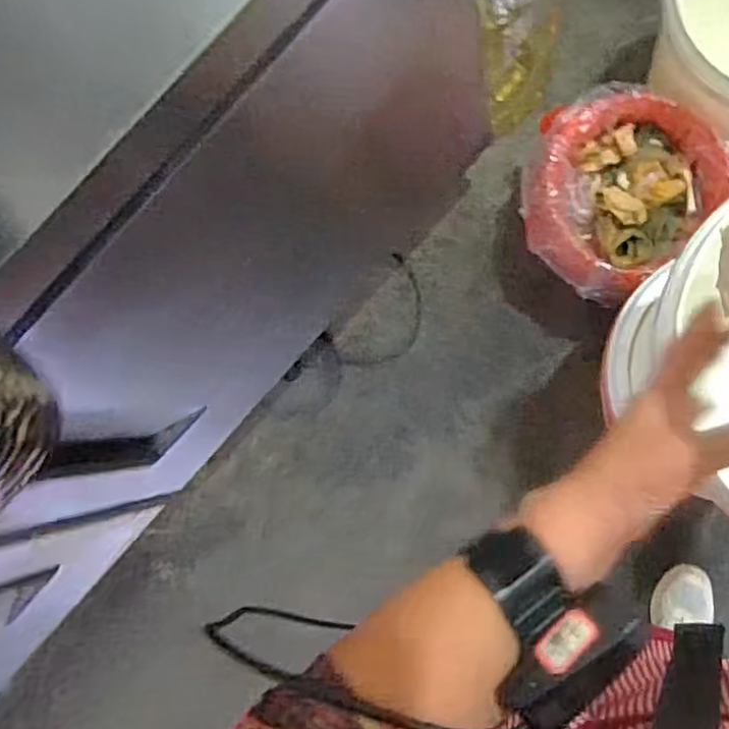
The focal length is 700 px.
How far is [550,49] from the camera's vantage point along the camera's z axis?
3.887ft

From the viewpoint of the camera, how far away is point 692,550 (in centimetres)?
113.8

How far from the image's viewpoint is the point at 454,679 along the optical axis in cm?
32.4

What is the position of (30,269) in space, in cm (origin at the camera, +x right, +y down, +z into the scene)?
(-21.0, -6.3, 50.4)

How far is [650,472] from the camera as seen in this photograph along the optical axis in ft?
1.096

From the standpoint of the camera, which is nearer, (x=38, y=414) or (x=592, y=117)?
(x=38, y=414)

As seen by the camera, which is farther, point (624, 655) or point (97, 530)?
point (97, 530)

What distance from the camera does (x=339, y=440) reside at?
1.256 metres

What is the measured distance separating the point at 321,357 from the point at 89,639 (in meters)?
0.711

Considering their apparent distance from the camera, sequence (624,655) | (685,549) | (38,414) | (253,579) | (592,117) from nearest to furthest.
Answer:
(624,655), (38,414), (592,117), (685,549), (253,579)

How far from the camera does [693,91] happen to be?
885 mm

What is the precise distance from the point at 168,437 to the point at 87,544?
18.8cm

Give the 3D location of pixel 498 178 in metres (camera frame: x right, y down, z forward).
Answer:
(0.242, -0.330, 1.208)

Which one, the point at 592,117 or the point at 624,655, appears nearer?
the point at 624,655

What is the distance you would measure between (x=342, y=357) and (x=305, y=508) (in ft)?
0.926

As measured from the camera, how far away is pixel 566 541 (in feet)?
1.127

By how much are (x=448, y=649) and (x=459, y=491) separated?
3.068ft

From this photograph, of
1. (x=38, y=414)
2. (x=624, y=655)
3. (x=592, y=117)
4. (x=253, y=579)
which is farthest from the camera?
(x=253, y=579)

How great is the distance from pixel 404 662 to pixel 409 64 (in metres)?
1.012

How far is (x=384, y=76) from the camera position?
112.0 centimetres

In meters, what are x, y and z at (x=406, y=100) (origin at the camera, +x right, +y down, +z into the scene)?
(0.076, -0.436, 1.148)

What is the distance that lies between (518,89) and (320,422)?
686mm

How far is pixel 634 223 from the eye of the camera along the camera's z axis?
98.0 cm
